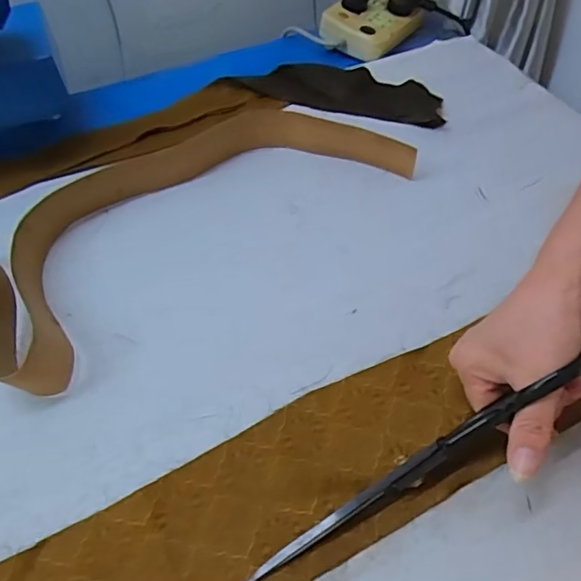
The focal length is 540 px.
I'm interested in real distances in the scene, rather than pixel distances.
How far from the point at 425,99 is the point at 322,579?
1.800 ft

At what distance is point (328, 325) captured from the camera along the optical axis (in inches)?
18.46

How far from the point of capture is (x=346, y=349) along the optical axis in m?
0.455

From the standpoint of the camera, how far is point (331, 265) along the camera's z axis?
0.515m

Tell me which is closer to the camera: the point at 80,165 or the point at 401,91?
the point at 80,165

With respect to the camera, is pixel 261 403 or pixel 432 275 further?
pixel 432 275

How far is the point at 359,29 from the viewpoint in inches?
29.04

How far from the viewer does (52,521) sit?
36.8 centimetres

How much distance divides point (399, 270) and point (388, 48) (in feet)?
1.306

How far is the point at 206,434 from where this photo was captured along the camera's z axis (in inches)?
16.01

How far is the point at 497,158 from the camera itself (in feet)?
1.998

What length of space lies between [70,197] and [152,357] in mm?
186

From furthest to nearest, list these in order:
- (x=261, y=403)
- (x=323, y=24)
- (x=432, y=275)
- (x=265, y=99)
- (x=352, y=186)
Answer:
(x=323, y=24)
(x=265, y=99)
(x=352, y=186)
(x=432, y=275)
(x=261, y=403)

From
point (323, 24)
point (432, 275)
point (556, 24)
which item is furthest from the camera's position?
point (556, 24)

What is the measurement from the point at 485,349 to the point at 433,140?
340 millimetres

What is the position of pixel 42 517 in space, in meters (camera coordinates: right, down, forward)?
(-0.171, 0.156, 0.369)

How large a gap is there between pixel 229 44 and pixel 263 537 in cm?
86.2

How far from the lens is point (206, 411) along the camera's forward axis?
418mm

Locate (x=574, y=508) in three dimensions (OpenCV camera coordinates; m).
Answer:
(0.197, 0.151, 0.372)

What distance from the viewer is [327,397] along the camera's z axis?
0.422m

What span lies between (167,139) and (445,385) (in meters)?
0.424

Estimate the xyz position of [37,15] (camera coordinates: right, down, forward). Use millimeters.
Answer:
(-290, -315, 614)

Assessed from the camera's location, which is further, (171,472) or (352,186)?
(352,186)
